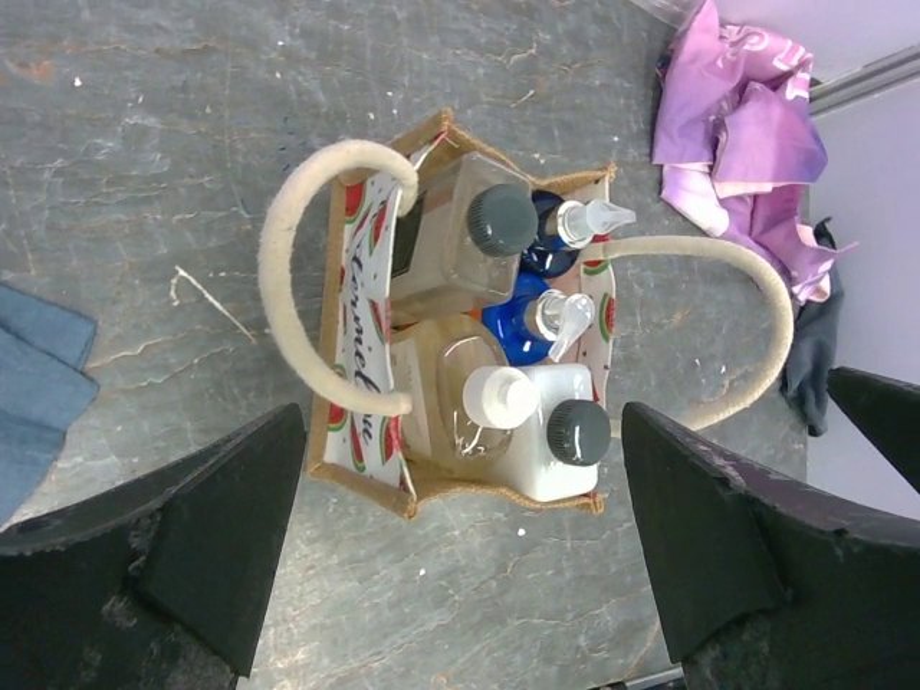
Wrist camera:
TCP lateral offset to the cream handle at <331, 161>: left by 4.6 cm
forward gripper travel left to the bag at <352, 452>: 10.1 cm
L/R offset from the jaws to the plain blue cloth at <46, 338>: left by 23.9 cm
